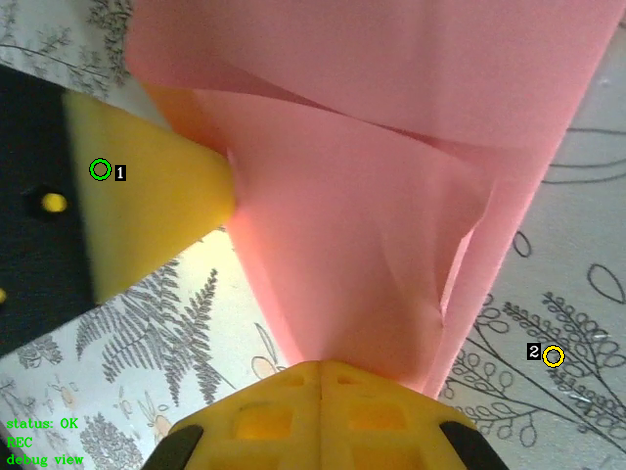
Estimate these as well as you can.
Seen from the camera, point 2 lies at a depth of 6.6 centimeters.
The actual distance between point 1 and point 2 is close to 8.3 centimeters.
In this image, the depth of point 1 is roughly 6.2 centimeters.
